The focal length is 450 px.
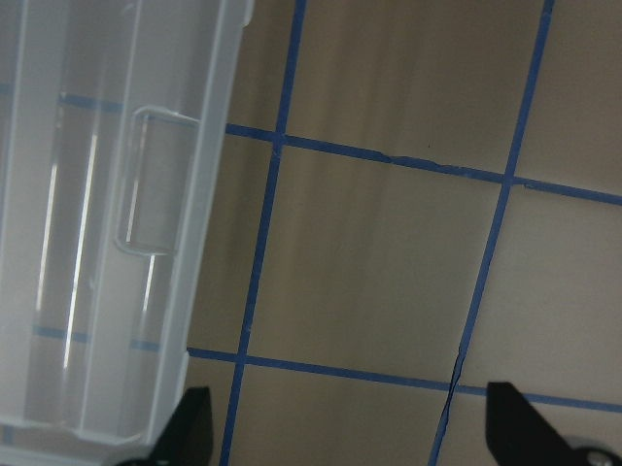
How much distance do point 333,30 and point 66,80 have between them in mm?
252

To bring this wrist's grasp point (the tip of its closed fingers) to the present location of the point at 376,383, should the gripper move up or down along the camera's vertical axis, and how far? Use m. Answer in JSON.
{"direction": "down", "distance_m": 0.109}

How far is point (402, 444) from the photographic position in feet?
1.71

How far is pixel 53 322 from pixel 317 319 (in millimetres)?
275

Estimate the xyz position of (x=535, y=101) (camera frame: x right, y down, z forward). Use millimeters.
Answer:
(218, -130, 441)

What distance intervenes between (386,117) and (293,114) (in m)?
0.09

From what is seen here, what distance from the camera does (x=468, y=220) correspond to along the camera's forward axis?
1.527 ft

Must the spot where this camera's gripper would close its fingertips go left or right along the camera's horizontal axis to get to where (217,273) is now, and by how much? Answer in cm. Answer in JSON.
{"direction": "left", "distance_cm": 11.0}

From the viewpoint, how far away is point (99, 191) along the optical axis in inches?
17.37

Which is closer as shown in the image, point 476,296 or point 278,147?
point 278,147

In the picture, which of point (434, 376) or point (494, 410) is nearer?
point (494, 410)

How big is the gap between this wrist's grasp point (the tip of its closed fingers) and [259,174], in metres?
0.32

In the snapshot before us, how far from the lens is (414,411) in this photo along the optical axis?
513 mm

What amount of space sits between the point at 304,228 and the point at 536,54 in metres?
0.28

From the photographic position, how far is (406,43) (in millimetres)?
424

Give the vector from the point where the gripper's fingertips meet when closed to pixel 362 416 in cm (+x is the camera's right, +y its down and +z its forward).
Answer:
(4.5, 15.0, 35.1)

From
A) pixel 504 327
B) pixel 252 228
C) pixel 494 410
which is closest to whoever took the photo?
pixel 494 410

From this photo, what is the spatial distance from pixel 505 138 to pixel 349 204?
0.17m

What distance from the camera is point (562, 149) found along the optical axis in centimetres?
45.3

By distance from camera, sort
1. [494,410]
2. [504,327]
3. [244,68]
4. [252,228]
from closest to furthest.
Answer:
[494,410]
[244,68]
[252,228]
[504,327]

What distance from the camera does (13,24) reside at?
0.40m

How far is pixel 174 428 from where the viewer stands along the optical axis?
0.393ft

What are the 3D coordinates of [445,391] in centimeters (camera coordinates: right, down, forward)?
(15.1, 17.8, 50.9)

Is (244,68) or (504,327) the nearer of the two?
(244,68)

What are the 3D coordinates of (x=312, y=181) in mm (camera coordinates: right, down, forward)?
(0, -53, 449)

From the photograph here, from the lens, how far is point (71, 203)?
44.2 cm

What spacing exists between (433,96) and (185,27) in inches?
9.50
